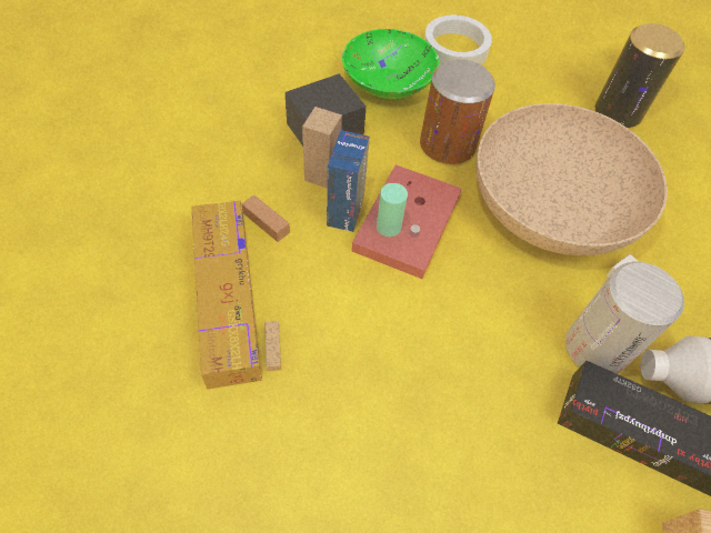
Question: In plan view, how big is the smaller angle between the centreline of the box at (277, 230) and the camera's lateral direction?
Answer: 43°

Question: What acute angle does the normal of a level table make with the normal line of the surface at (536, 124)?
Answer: 62°

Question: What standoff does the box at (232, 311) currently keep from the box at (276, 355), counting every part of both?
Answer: 0.6 cm

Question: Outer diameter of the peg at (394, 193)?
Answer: 2.9 cm

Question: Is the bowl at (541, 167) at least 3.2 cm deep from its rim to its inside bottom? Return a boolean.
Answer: true

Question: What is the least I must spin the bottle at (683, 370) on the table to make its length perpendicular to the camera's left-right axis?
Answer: 89°

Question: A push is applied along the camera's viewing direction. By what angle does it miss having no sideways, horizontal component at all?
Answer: 33°

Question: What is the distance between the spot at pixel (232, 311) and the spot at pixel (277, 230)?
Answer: 12.1 cm

